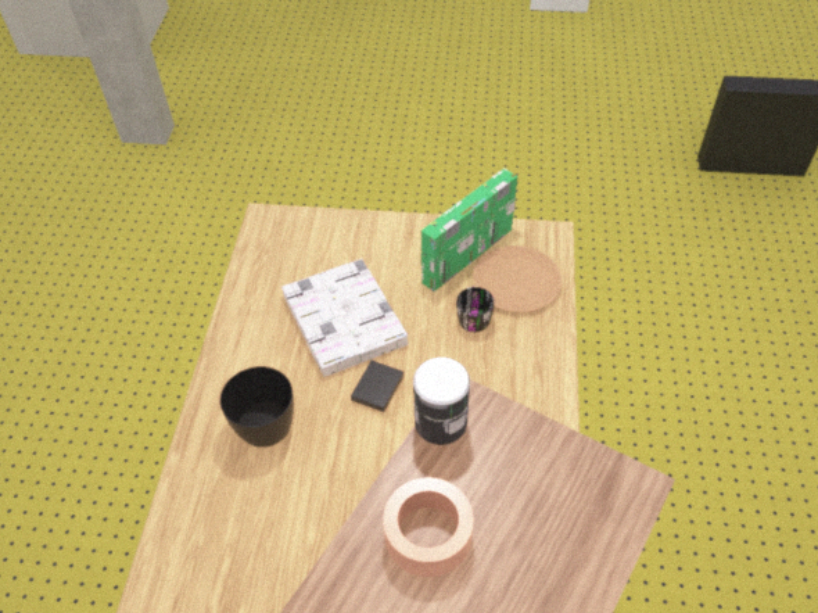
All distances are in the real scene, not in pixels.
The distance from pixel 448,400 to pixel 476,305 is 26.8 cm.
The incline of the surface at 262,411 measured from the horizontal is 1°.
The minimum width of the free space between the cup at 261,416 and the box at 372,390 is 8.3 cm.
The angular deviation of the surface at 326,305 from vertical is 90°.
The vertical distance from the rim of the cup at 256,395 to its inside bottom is 7.0 cm.
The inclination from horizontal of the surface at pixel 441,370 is 0°.
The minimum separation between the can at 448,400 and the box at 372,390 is 4.4 cm.
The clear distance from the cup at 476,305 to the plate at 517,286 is 0.9 cm.
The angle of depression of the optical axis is 50°.
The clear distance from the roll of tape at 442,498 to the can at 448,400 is 7.4 cm.
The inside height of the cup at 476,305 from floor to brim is 4.4 cm.
